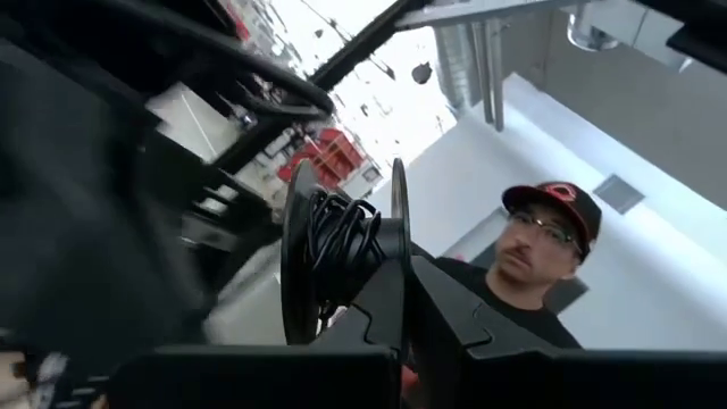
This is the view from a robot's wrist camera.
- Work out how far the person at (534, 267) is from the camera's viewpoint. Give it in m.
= 0.68
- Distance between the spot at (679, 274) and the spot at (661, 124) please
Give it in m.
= 1.06
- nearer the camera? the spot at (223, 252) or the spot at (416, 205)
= spot at (223, 252)
